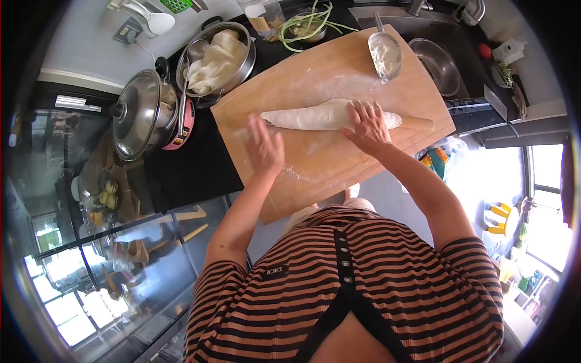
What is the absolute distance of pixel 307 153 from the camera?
1.546ft

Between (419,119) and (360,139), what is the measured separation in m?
0.192

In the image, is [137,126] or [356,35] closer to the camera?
[137,126]

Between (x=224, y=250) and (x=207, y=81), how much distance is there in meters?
0.454

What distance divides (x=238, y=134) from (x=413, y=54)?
58.1 cm

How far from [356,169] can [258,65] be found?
44.9 centimetres

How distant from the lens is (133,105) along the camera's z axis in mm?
322

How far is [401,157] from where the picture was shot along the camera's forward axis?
1.045ft

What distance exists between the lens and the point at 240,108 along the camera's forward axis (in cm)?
48.6

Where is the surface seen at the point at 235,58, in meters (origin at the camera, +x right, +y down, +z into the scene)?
(-0.160, -0.362, 0.440)

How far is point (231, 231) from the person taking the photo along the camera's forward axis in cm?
33.9

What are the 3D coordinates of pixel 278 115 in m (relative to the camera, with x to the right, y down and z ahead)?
(-0.030, -0.163, 0.435)

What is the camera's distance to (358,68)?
0.420 m

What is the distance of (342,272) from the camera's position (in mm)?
198

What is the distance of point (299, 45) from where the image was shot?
0.444 meters

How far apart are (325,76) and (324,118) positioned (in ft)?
0.463

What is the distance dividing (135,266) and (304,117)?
1825 millimetres

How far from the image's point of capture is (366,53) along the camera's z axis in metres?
0.401

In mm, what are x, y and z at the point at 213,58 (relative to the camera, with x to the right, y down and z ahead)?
(-242, -389, 453)
